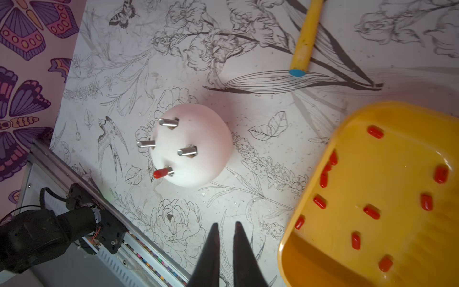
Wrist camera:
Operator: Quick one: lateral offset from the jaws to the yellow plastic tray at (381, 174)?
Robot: right 21.5 centimetres
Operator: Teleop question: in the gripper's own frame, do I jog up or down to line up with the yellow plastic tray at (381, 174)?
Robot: down
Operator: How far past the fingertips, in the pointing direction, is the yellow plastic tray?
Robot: 11.9 centimetres
